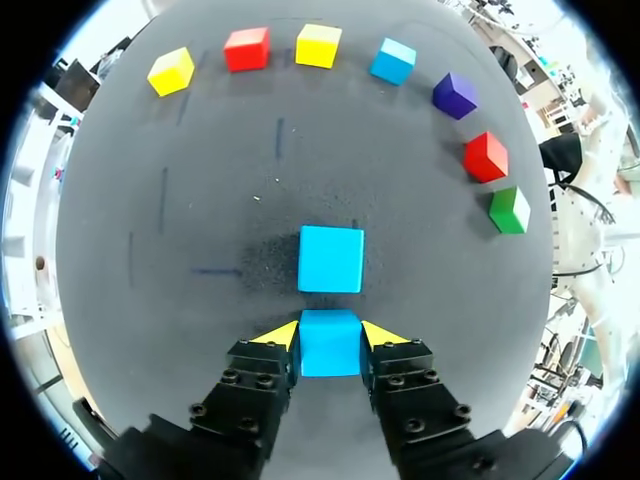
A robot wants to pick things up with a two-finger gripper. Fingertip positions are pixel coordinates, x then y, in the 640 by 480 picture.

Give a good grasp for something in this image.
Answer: [[279, 256], [369, 259]]

